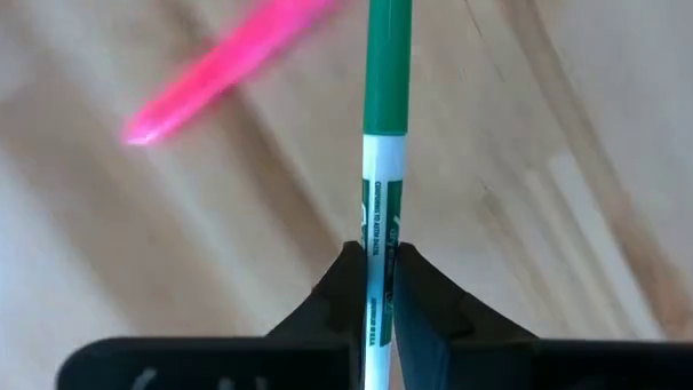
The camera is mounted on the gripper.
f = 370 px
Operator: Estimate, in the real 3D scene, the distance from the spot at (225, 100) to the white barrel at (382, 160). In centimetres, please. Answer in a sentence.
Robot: In the real scene, the spot at (225, 100) and the white barrel at (382, 160) are separated by 6.5 cm, point to point.
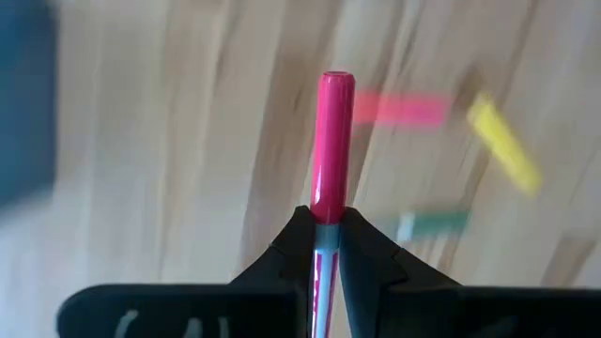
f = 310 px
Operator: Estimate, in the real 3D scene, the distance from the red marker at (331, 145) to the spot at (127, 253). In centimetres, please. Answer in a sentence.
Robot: In the real scene, the red marker at (331, 145) and the spot at (127, 253) are separated by 26.0 cm, point to point.
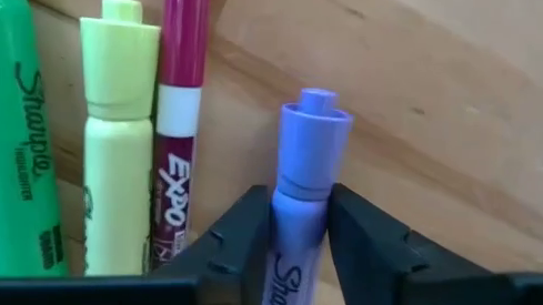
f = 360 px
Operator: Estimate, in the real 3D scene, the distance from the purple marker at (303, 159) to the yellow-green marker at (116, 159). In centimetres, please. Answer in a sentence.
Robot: In the real scene, the purple marker at (303, 159) and the yellow-green marker at (116, 159) are separated by 4.8 cm, point to point.
